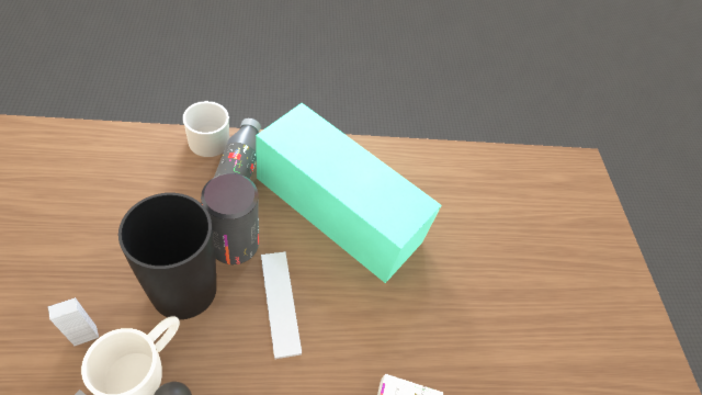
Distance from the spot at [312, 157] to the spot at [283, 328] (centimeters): 22.3
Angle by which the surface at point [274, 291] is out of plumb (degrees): 90
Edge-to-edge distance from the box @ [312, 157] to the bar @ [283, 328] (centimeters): 6.2
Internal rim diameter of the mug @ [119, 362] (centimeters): 6.5
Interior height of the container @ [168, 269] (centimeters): 14.8
